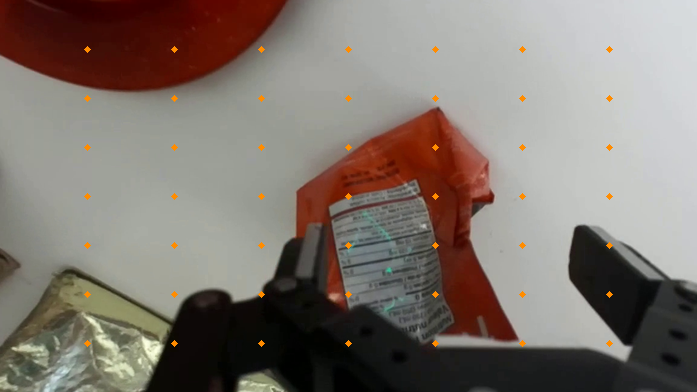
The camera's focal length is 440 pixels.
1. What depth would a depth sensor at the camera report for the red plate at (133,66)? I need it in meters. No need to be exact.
0.24 m
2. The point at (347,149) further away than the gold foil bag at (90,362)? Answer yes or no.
no
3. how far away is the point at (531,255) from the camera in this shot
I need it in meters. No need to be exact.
0.28 m
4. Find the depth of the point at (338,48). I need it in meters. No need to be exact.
0.23 m
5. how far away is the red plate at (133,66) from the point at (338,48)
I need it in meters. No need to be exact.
0.11 m
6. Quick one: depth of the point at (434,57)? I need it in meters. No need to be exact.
0.22 m
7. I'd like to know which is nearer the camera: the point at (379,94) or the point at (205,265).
the point at (379,94)
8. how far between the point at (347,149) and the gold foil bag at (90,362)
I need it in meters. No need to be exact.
0.29 m
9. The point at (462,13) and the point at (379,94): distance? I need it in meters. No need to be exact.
0.06 m
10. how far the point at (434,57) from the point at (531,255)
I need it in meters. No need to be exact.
0.15 m
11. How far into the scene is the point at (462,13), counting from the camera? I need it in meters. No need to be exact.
0.20 m
